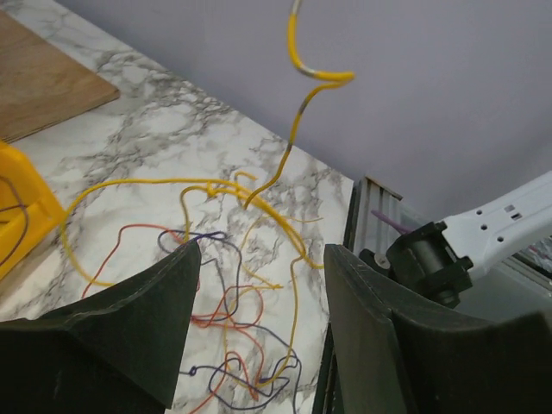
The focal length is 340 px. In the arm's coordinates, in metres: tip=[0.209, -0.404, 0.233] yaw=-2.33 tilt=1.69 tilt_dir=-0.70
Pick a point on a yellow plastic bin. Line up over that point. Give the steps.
Yellow plastic bin: pixel (20, 177)
Going straight down, the gripper lands at: (162, 403)
Gap right in the image ~ -0.166 m
Gap up in the image ~ 0.126 m
Image right, in the arm's axes = (cos(yaw), sin(yaw)) = (cos(-2.33), sin(-2.33)) = (-0.688, -0.725)
Image up, in the arm's axes = (-sin(yaw), cos(yaw)) = (0.725, -0.688)
Move = gap right * image right + gap up * image up = -0.166 * (-0.688, -0.725) + 0.126 * (0.725, -0.688) = (0.206, 0.034) m
Target = tip + move = (0.209, -0.404) + (0.206, 0.034) = (0.415, -0.370) m
Distance to move = sqrt(0.206**2 + 0.034**2) = 0.209 m
Lined up to begin with (within 0.02 m)? 0.209 >= 0.02, so no
